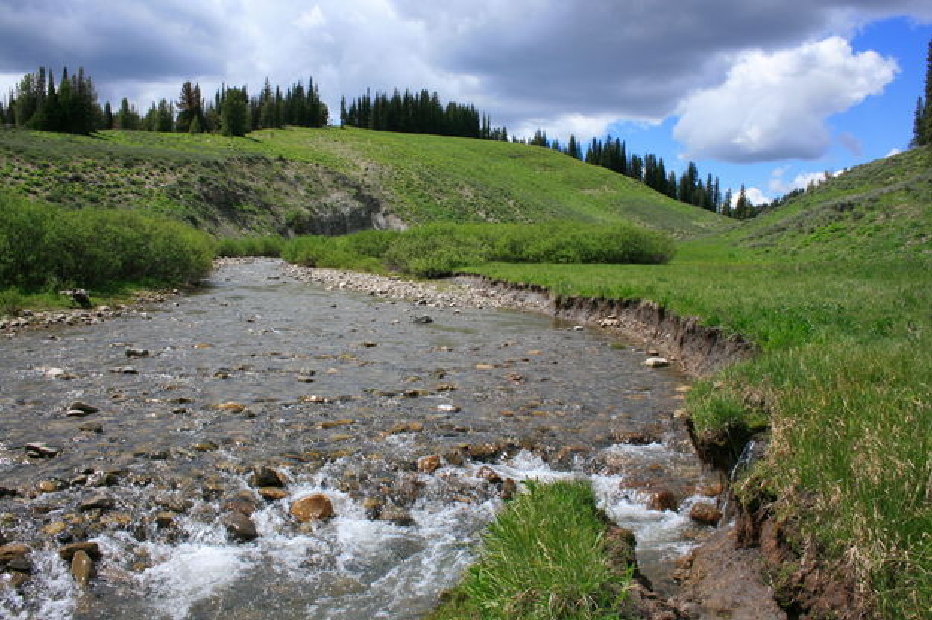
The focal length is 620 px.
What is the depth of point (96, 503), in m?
6.256
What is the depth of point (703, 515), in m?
6.354
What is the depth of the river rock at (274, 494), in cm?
680.3
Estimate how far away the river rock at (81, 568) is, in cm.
519.5
